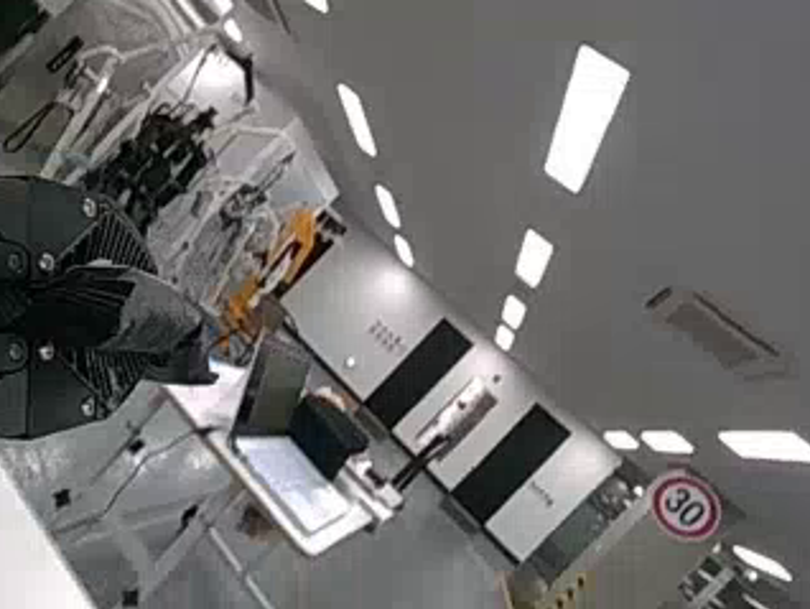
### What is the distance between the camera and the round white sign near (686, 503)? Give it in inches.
The camera is 159.9 in from the round white sign near (686, 503).

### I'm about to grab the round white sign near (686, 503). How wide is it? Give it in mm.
That'd be about 468 mm.

